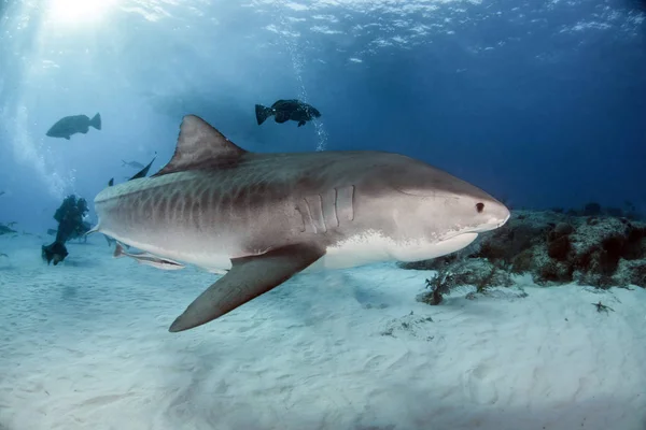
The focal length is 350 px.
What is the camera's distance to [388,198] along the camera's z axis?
2299 millimetres

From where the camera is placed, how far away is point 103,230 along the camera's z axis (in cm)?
482

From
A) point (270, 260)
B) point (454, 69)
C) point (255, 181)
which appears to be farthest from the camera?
point (454, 69)

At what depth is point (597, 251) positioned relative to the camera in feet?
18.5

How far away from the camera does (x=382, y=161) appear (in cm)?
260

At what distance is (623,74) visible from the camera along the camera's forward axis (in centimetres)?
4344

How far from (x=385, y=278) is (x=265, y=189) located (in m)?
5.16

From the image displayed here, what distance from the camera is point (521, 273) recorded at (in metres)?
6.13

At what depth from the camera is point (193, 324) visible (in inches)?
76.2

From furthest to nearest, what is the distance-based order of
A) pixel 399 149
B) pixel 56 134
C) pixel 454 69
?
pixel 399 149 → pixel 454 69 → pixel 56 134

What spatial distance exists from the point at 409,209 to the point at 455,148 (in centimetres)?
7588

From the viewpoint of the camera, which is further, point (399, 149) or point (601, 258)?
point (399, 149)

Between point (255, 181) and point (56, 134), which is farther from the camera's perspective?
point (56, 134)

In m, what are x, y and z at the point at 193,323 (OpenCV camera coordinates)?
(-0.72, 0.60, 1.95)

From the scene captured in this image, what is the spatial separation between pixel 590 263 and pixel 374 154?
489cm

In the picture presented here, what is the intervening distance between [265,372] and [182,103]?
4075 centimetres

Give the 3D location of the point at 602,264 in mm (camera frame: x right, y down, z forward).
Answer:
(4526, 811, 5648)

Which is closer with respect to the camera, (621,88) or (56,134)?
(56,134)

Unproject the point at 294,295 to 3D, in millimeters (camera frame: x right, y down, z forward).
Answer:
(-553, 1555, 6762)

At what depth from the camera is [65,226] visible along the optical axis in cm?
1255

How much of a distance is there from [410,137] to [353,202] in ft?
215

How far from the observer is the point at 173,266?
13.9 feet

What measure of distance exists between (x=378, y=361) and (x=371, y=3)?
3138cm
